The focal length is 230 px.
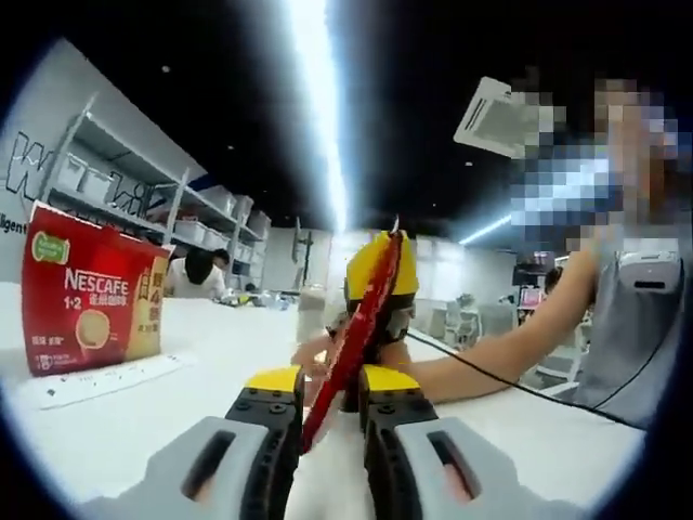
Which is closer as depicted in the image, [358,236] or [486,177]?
[486,177]

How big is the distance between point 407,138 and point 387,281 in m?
2.612

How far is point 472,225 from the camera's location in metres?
4.251

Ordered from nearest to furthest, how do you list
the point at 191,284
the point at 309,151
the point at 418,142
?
the point at 191,284 → the point at 418,142 → the point at 309,151

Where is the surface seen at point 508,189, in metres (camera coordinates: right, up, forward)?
(2.526, 1.109, 2.577)

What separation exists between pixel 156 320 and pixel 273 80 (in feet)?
7.093

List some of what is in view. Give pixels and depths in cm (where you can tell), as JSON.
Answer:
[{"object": "thin red coffee pouch", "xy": [357, 325], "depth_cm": 11.0}, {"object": "red Nescafe box", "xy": [87, 293]}, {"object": "person", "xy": [617, 325]}, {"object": "white table", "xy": [162, 412]}, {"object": "pale cup", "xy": [312, 312], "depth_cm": 60.5}, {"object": "white power strip", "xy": [92, 374]}]

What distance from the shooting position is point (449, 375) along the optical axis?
236mm

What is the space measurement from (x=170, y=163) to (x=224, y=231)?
1.506 meters

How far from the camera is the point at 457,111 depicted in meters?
1.588

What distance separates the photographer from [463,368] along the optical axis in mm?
241

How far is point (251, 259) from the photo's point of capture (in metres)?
4.112

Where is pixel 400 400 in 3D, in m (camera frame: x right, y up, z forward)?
(0.023, -0.050, 0.071)

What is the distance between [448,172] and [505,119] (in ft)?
4.352

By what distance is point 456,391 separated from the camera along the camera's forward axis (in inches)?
9.10

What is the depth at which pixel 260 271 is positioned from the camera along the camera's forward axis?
443.1cm

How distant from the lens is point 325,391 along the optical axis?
0.094 meters

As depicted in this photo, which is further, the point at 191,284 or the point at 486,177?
the point at 486,177
